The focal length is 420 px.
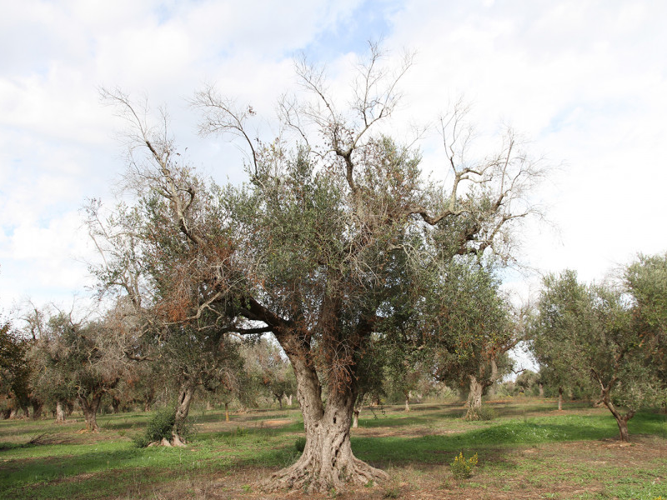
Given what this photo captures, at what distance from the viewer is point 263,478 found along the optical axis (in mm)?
13005

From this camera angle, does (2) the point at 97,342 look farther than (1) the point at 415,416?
No

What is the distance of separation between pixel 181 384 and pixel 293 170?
15.9 meters

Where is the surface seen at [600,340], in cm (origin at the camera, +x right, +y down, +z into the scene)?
(1238, 419, 1963)

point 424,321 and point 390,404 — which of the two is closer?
point 424,321

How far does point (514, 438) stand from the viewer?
74.2 feet

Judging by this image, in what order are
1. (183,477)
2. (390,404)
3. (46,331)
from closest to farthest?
1. (183,477)
2. (46,331)
3. (390,404)

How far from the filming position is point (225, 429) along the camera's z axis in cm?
3461

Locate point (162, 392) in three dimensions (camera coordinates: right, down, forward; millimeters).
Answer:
(-11085, 9192, 27355)

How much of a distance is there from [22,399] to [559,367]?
60537mm

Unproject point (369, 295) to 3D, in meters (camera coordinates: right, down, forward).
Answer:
(1.01, 1.26, 11.76)

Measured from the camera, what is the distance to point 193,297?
11.7 metres

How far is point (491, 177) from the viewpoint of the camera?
13.3 m

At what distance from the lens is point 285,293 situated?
11677mm

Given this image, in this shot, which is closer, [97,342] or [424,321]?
[424,321]

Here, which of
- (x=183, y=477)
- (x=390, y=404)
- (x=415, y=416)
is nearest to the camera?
(x=183, y=477)

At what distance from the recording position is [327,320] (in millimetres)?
11688

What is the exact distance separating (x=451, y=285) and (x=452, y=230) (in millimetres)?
2372

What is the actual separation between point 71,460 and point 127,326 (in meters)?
7.68

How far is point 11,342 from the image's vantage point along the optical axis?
1757 cm

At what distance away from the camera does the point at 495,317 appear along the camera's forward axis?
11384 mm

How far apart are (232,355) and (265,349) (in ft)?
55.5

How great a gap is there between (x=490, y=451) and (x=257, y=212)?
50.9 feet
